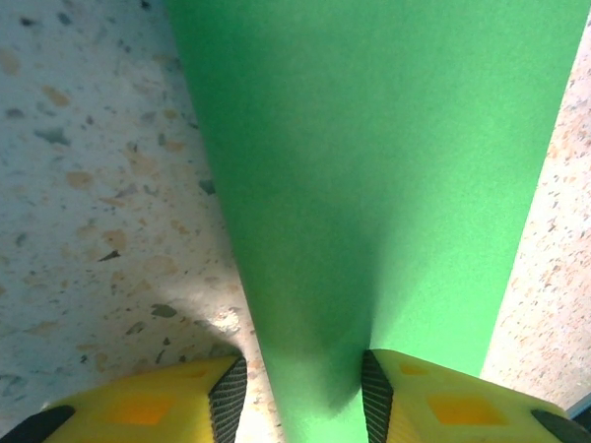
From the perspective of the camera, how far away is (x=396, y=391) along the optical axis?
67 millimetres

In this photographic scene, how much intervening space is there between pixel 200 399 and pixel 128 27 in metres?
0.06

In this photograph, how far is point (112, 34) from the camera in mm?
48

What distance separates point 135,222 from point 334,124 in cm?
3.7

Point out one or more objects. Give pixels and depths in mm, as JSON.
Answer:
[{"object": "green paper", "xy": [374, 139], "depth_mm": 73}]

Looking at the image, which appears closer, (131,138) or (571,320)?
(131,138)

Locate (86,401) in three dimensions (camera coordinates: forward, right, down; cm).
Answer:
(6.5, -3.6, 3.1)

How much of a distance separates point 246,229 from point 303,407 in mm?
62

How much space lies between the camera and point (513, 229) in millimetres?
117

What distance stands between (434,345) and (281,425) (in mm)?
56

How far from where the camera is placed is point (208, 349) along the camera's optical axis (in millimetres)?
83

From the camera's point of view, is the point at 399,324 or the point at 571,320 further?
the point at 571,320

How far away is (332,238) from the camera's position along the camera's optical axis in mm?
80

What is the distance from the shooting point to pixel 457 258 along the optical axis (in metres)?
0.11

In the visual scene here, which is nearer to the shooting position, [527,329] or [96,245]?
[96,245]

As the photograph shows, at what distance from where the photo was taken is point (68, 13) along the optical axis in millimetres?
45

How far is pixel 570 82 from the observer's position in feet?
0.32

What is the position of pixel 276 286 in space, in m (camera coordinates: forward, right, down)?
(0.079, -0.004, 0.013)
